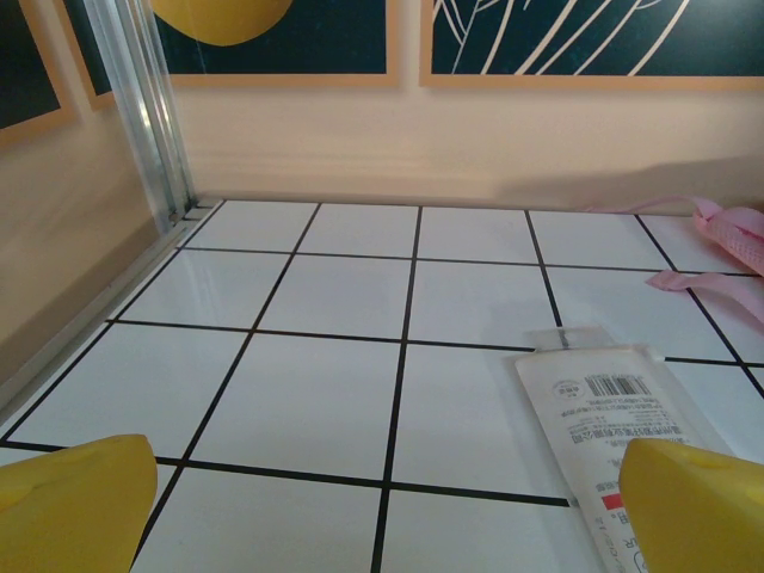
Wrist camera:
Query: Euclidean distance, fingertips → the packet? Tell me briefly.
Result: Distance is 17.3 centimetres.
